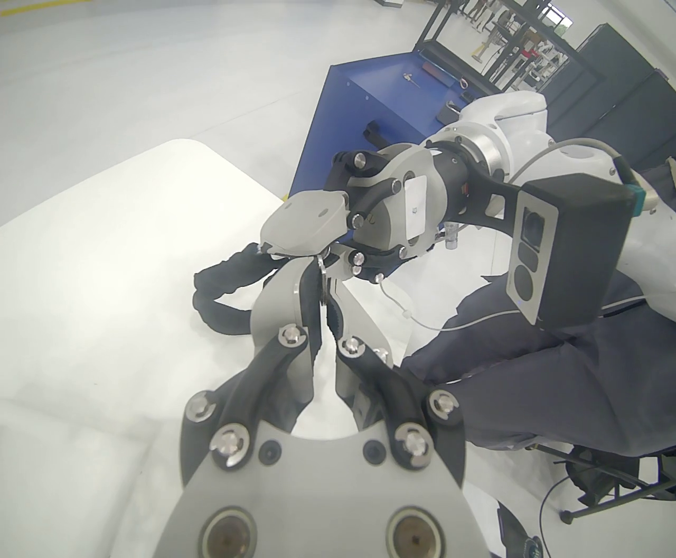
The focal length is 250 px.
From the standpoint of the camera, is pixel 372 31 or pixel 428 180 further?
pixel 372 31

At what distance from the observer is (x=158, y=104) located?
138.5 cm

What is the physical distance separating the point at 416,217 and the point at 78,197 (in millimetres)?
489

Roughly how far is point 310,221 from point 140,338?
12.39 inches

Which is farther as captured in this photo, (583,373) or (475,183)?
(583,373)

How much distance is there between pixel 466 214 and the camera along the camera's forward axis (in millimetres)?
198

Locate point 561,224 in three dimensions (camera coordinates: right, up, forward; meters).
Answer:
(0.090, 0.021, 0.093)

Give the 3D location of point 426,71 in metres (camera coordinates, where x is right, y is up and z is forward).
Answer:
(0.325, 0.686, 0.796)

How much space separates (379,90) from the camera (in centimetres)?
55.2

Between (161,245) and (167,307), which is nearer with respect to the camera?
(167,307)

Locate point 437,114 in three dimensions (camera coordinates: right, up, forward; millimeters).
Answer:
(274, 414, 620)

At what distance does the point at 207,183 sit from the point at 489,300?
69.4cm

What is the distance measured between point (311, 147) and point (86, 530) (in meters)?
0.728

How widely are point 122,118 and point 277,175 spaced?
858 millimetres

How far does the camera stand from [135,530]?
228 millimetres

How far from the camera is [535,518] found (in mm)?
1069

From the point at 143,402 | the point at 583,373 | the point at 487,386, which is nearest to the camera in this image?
the point at 143,402

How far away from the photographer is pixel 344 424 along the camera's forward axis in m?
0.351

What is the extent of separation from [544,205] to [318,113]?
0.589 meters

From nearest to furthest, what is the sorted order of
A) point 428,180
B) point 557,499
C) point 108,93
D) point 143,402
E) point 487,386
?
point 428,180, point 143,402, point 487,386, point 557,499, point 108,93

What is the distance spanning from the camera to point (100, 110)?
1.227 m

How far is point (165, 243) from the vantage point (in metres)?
0.383

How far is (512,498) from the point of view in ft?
3.546
